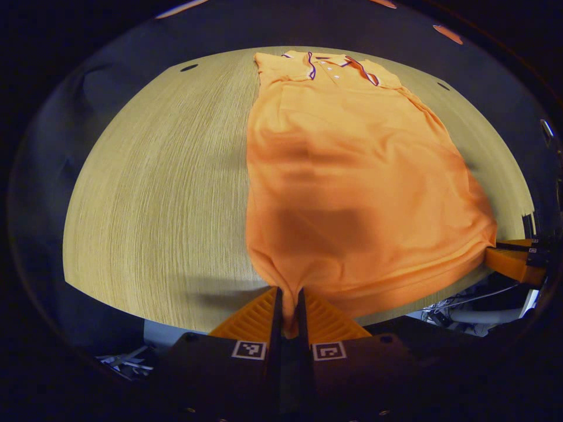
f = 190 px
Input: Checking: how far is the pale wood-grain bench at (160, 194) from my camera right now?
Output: Around 169 millimetres.
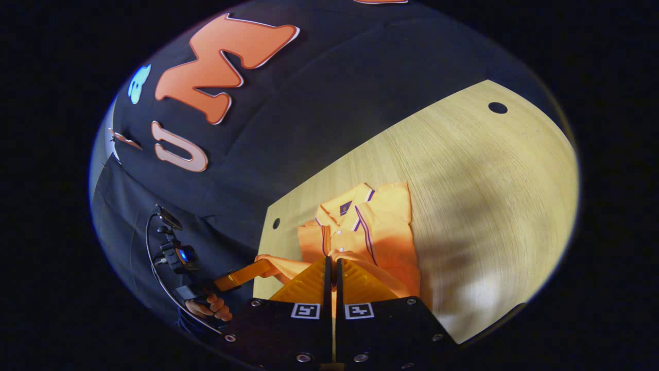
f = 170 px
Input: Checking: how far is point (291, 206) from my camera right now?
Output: Around 610 millimetres.
